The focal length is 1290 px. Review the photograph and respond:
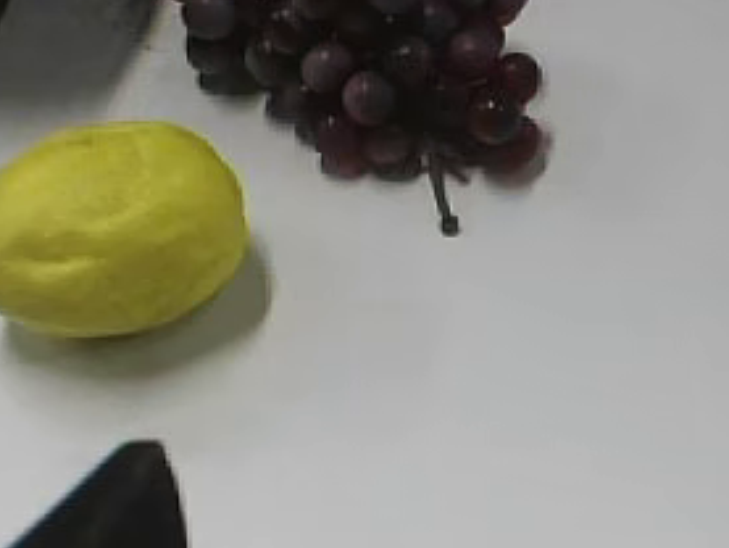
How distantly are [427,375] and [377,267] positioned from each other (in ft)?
0.15

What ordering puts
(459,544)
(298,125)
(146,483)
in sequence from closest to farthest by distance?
(146,483)
(459,544)
(298,125)

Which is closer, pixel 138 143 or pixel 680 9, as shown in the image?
pixel 138 143

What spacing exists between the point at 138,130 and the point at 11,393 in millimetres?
88

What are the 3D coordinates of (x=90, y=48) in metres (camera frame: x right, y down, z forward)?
(-0.101, -0.084, 0.495)

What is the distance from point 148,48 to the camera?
49.6cm

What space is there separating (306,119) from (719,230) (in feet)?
0.50

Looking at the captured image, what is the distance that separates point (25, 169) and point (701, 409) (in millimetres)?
214

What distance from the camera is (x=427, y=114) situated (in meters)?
0.46

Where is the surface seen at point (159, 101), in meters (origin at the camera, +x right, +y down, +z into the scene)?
(-0.074, -0.063, 0.479)

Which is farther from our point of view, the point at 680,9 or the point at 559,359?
the point at 680,9

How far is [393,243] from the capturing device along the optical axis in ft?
1.44

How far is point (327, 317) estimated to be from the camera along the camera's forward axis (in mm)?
420

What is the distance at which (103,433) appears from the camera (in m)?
0.39

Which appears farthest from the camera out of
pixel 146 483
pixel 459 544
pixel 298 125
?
pixel 298 125

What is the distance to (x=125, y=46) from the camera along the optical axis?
49.6cm

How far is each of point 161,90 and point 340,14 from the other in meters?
0.08

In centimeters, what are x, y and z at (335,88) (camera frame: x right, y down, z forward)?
(-1.0, -6.4, 45.0)

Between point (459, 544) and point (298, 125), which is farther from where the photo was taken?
point (298, 125)

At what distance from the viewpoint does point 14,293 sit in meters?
0.37

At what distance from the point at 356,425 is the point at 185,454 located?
51 millimetres

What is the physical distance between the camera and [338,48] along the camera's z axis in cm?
44.2

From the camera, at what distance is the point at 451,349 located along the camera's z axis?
41.2 cm
